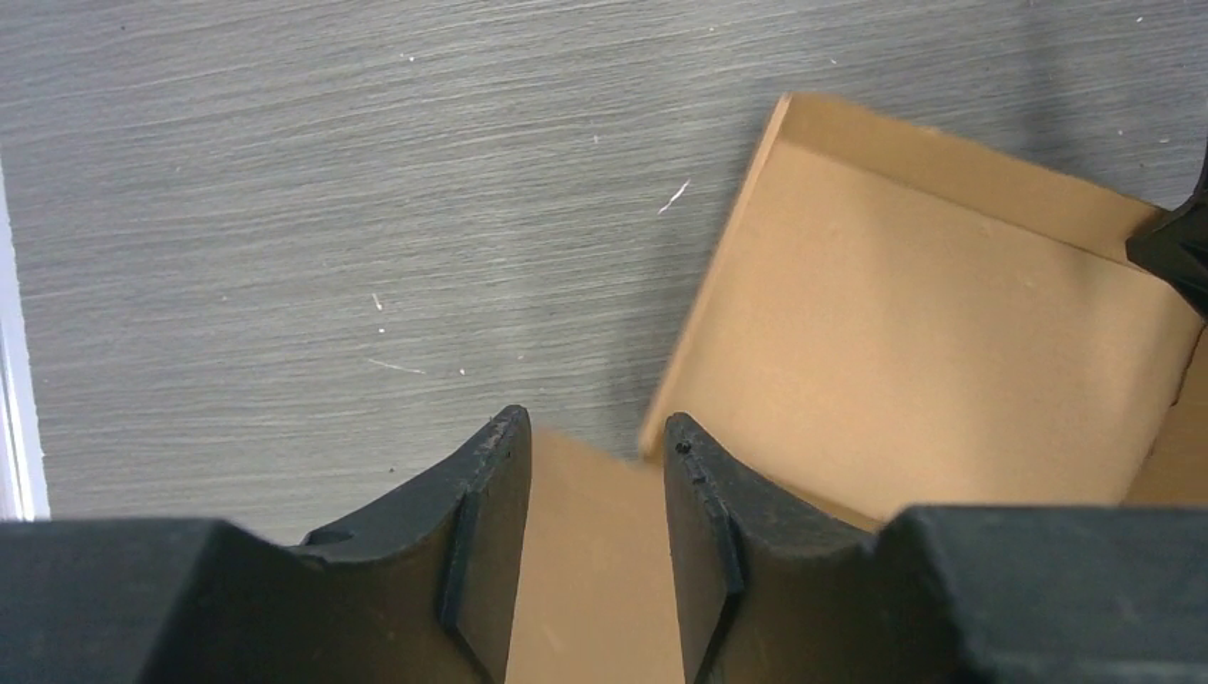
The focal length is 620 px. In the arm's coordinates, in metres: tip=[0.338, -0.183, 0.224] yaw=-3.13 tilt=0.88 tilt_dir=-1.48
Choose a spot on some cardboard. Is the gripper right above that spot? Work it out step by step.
Cardboard: pixel (933, 352)
Where the gripper would land: (629, 377)
Error right in the image ≈ 0.167 m
Error up in the image ≈ 0.015 m
Image right, in the arm's axes = (cos(yaw), sin(yaw)) = (cos(-3.13), sin(-3.13)) = (-1.000, -0.012)
Image up, in the arm's axes = (-sin(yaw), cos(yaw)) = (0.012, -1.000)
Move = error right × image right + error up × image up = 0.167 × (-1.000, -0.012) + 0.015 × (0.012, -1.000) = (-0.167, -0.017) m
Goal = tip + move = (0.338, -0.183) + (-0.167, -0.017) = (0.171, -0.200) m
Distance to move = √((-0.167)² + (-0.017)²) = 0.168 m
Lined up (within 0.02 m)? 0.168 ≥ 0.02, so no
